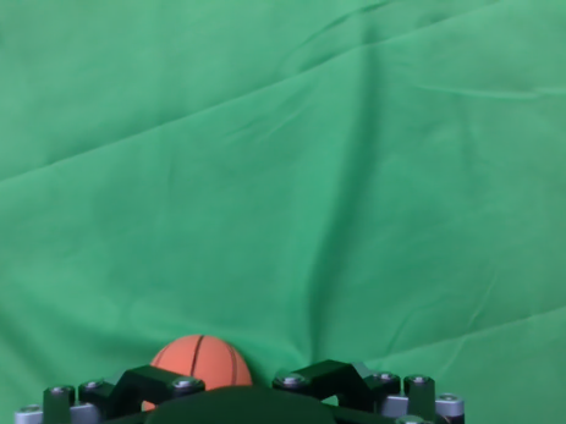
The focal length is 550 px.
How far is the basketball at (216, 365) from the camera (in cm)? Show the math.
True span ~ 5.0 cm
Edges: (168, 344), (251, 381)
Span in pixels = sqrt((251 - 168)**2 + (381 - 344)**2) = 91 px
Distance from the camera = focal length * true span / span in pixels = 550 * 5.0 / 91 = 30.2 cm
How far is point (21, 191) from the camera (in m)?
0.35
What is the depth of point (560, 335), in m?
0.32
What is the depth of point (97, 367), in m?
0.35
